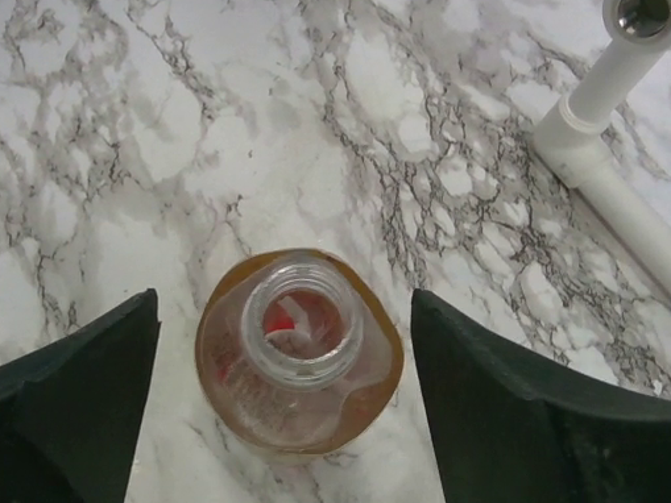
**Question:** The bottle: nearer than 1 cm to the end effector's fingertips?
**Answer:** No.

